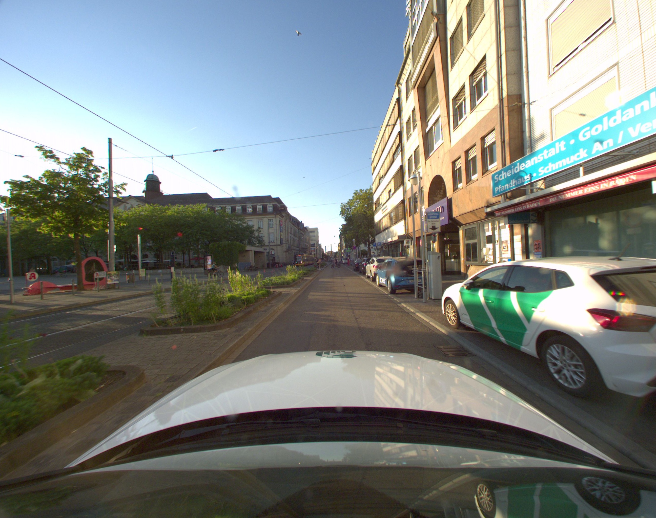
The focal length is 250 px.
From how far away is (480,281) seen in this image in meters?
4.32

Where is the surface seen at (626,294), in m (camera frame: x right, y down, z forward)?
(2.81, 0.34, 2.35)

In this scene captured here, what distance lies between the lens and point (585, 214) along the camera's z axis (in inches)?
292

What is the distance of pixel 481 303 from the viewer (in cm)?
411

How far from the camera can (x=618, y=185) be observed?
17.0ft

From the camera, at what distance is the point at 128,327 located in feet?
20.6

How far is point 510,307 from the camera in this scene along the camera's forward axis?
3.48m

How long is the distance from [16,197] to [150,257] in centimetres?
7498

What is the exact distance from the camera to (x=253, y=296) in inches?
322

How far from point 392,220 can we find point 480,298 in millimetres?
25978

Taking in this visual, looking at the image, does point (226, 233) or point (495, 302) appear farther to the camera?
point (226, 233)

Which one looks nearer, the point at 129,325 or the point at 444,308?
the point at 444,308

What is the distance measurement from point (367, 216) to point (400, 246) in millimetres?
28324

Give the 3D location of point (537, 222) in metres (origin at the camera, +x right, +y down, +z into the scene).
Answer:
(7.36, -1.24, 8.81)

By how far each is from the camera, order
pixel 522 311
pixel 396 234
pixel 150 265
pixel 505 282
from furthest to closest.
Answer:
pixel 150 265, pixel 396 234, pixel 505 282, pixel 522 311

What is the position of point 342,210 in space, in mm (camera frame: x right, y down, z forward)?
(2274, -11306, 59164)

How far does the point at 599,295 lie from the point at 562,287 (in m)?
0.34

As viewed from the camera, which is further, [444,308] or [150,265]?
[150,265]

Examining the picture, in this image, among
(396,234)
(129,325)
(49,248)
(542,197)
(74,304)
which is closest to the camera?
(129,325)

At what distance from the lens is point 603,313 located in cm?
237

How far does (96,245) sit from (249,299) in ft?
161

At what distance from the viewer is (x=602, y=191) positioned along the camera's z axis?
6.66 meters

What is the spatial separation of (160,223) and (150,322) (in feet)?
142
